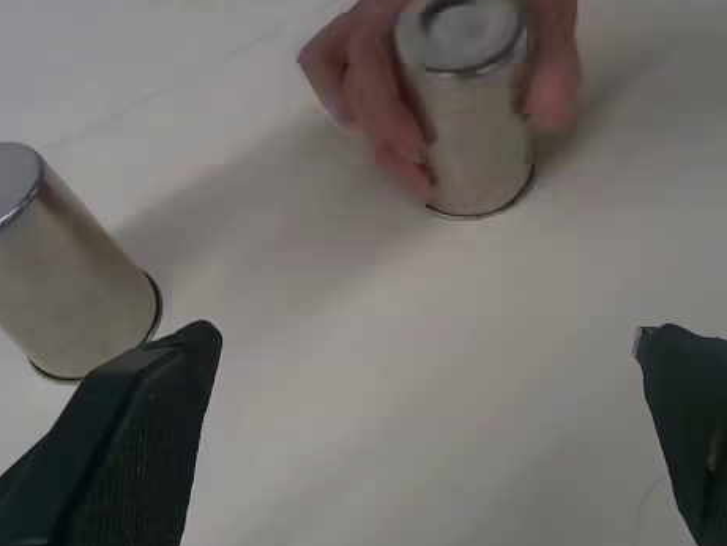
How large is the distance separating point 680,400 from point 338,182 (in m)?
0.234

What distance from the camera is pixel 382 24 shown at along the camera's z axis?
0.243m

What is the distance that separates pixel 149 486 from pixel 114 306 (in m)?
0.197

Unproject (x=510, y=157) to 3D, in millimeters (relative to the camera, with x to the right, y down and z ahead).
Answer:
(61, -48, 261)

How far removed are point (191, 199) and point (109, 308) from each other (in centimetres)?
8.0

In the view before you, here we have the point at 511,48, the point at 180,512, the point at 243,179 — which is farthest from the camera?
the point at 243,179

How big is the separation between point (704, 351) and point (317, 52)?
0.213 m

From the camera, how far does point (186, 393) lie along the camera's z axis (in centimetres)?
8.7

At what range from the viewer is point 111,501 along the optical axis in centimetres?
6.3

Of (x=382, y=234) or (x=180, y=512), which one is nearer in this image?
(x=180, y=512)

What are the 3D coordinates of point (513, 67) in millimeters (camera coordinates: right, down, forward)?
(54, -74, 225)

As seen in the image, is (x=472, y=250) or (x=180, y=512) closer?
(x=180, y=512)

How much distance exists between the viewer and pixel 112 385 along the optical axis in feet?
0.239

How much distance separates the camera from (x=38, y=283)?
222 mm

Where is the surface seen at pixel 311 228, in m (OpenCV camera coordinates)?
(-0.024, -0.021, 0.290)

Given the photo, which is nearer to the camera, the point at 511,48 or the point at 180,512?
the point at 180,512

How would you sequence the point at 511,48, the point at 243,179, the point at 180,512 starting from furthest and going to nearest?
the point at 243,179 → the point at 511,48 → the point at 180,512

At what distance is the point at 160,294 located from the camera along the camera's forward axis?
284mm

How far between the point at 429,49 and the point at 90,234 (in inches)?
5.60

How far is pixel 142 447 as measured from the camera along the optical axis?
0.071 m

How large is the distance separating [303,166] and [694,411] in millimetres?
253

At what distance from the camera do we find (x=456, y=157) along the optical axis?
0.254 meters

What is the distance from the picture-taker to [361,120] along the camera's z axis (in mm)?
253
